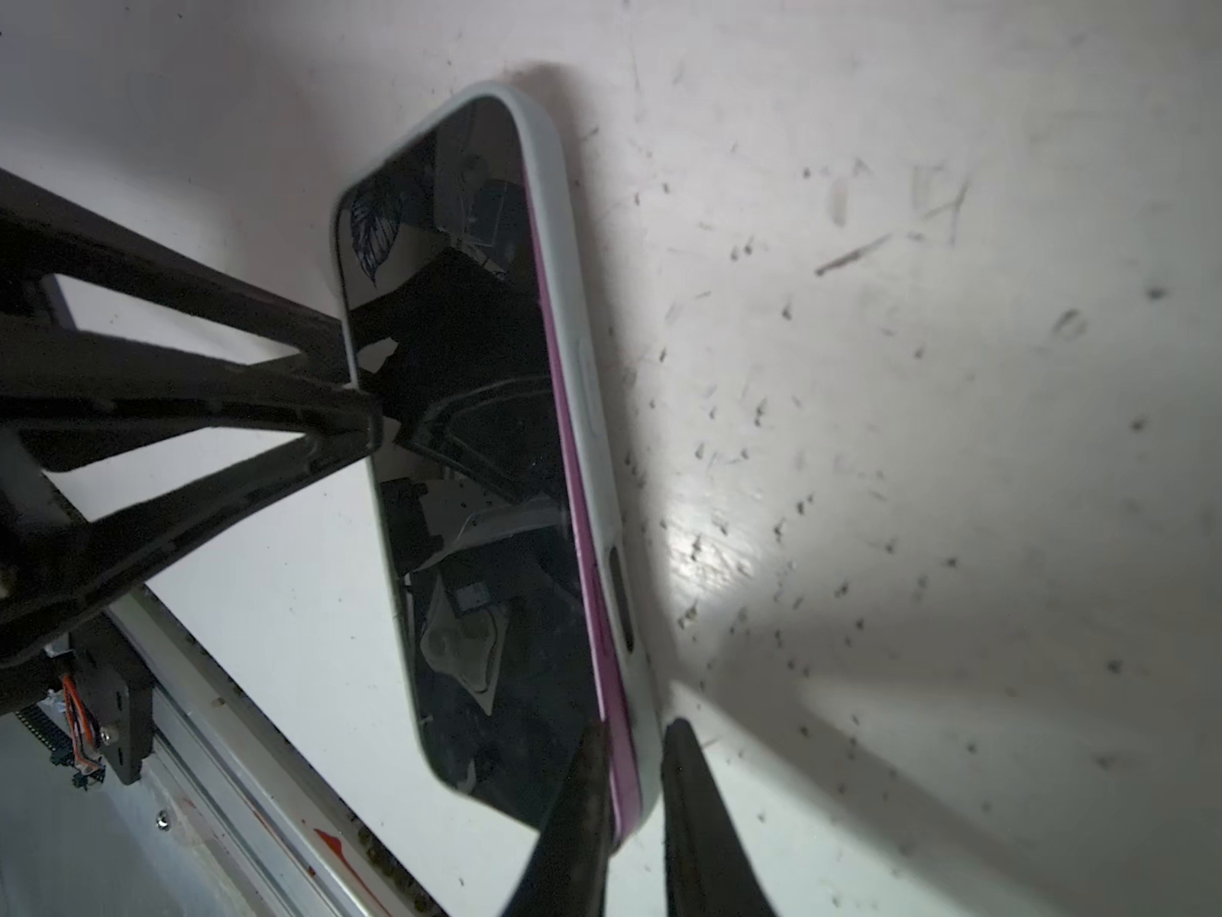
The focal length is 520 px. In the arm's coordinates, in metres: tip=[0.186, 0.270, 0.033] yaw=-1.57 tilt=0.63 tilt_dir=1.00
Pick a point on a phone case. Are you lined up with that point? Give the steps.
Phone case: pixel (587, 380)
Where the gripper would land if lowered straight down: (658, 712)
Gap right in the picture: about -0.013 m
Gap up in the picture: about 0.062 m
Picture right, in the arm's axes = (cos(yaw), sin(yaw)) = (cos(-1.57), sin(-1.57)) = (0.001, -1.000)
Picture up, in the arm's axes = (-sin(yaw), cos(yaw)) = (1.000, 0.001)
Move = gap right * picture right + gap up * picture up = -0.013 * (0.001, -1.000) + 0.062 * (1.000, 0.001) = (0.062, 0.013) m
Goal = tip + move = (0.186, 0.270) + (0.062, 0.013) = (0.248, 0.283) m
Distance to move = sqrt(0.062^2 + 0.013^2) = 0.063 m
Lined up (within 0.02 m)? 0.063 >= 0.02, so no
